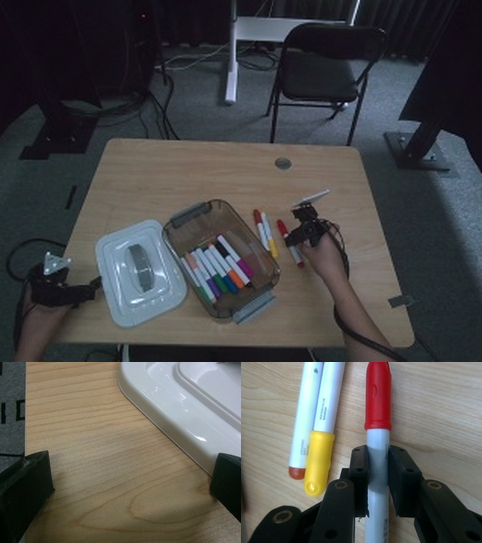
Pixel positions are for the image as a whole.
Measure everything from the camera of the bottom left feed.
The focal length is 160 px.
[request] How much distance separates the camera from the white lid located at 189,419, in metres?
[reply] 0.107m
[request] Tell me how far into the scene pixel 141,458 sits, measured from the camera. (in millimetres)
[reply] 108mm
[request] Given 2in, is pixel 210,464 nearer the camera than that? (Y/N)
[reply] N
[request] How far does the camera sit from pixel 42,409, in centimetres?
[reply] 12.1cm
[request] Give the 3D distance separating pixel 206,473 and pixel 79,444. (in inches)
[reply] 3.3in
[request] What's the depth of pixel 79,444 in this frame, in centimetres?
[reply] 11.0cm
